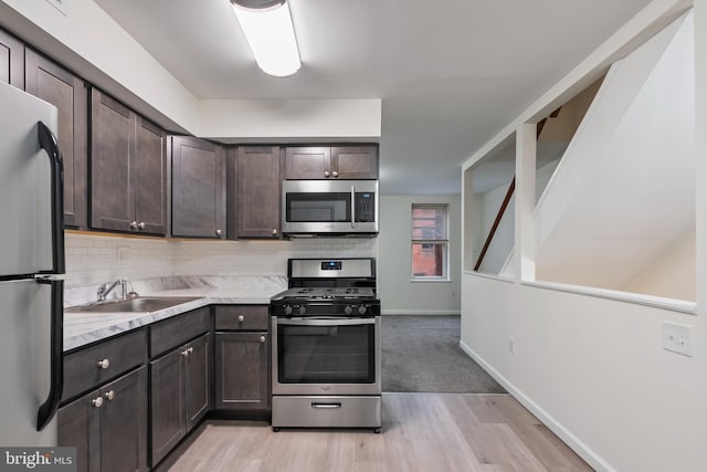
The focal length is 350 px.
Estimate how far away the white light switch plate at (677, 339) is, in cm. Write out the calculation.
Edges: (677, 323), (677, 354)
Physical size: about 13.2 cm
Size in pixels = 354 - 323 = 31 px
Depth = focal length * physical size / size in pixels = 350 * 13.2 / 31 = 149.0 cm
